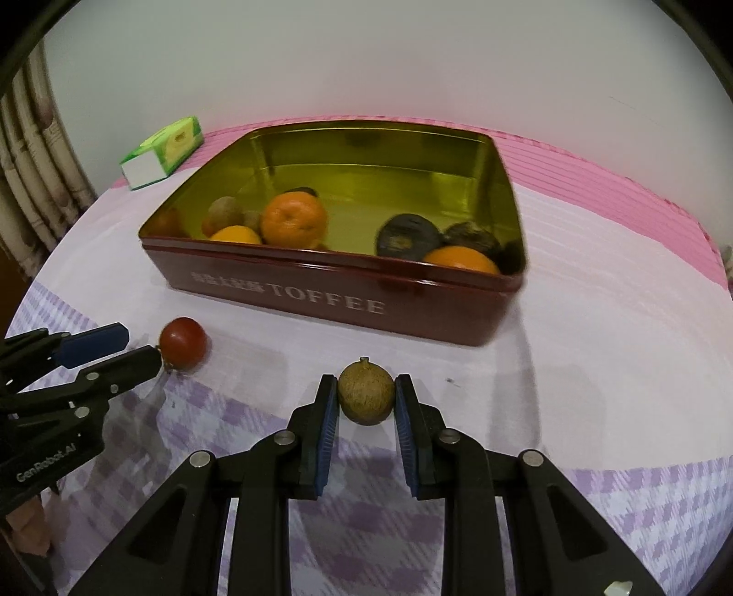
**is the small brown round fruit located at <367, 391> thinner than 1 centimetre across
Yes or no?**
No

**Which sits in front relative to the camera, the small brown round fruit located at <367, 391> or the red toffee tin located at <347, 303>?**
Closer: the small brown round fruit

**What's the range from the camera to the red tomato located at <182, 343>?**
Depth: 13 centimetres.

